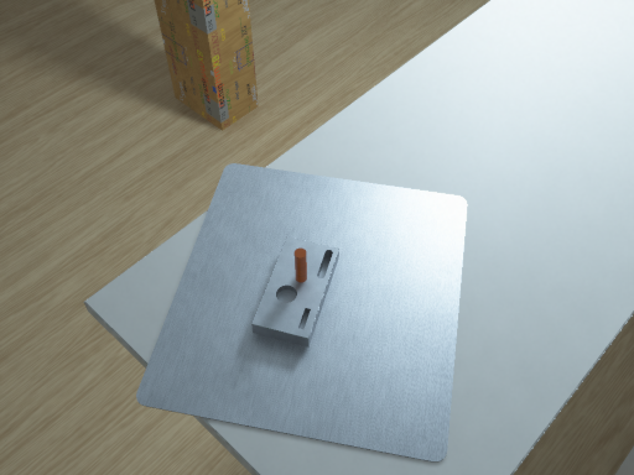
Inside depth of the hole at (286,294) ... 0.010 m
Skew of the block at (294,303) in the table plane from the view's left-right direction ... 74 degrees
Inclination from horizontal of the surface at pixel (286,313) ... 0 degrees
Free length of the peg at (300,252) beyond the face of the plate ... 0.055 m
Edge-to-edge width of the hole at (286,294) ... 0.027 m
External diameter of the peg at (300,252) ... 0.015 m
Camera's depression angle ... 52 degrees
